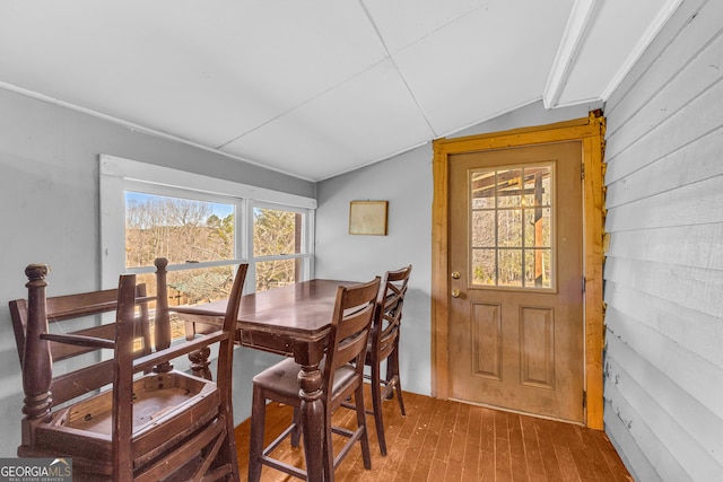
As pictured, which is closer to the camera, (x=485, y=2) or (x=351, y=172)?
(x=485, y=2)

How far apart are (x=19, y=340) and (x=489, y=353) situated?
254 cm

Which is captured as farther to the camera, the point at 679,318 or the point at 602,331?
the point at 602,331

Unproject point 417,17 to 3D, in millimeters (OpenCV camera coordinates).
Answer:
(224, -898, 1278)

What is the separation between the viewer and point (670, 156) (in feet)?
4.43

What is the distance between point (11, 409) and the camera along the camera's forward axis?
1.20 meters

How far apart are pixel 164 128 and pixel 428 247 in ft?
6.32

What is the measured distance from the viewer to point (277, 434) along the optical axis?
207cm

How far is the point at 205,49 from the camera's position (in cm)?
121

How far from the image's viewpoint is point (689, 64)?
1213mm

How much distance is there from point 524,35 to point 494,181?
1067 millimetres

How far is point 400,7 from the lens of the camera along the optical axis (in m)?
1.21

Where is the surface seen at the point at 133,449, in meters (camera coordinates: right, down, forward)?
(-0.61, 0.56, 0.85)

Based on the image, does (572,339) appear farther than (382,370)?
No

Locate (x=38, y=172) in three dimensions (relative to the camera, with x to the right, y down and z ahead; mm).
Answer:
(-1271, -272, 1255)

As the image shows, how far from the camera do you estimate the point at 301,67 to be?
4.66ft

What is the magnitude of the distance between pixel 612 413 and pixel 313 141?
2566 millimetres

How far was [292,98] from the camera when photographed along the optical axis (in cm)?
165

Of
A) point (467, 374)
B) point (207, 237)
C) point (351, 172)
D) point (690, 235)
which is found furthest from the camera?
point (351, 172)

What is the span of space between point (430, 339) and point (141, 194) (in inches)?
86.3

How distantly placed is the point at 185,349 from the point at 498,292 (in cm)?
212

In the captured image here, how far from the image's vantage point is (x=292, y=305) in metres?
1.82

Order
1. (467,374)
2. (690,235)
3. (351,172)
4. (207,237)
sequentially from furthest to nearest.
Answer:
1. (351,172)
2. (467,374)
3. (207,237)
4. (690,235)
